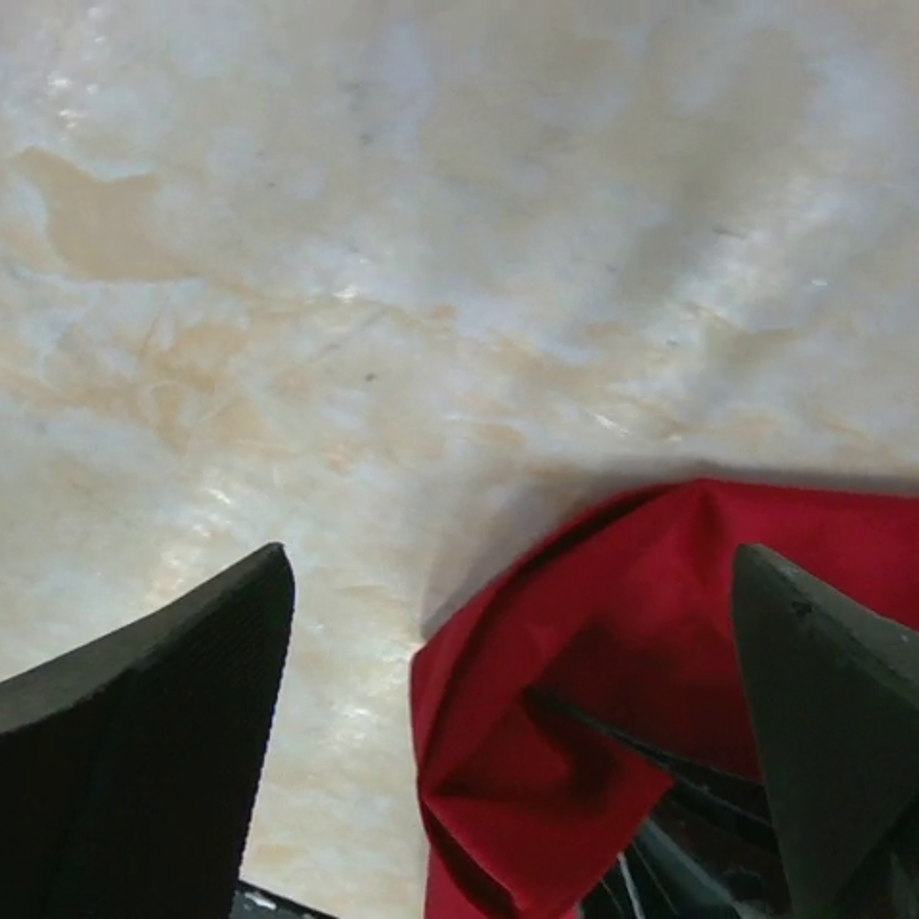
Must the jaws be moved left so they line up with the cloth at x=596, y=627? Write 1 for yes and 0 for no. 0
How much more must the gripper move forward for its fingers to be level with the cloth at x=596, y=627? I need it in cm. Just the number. 3.9
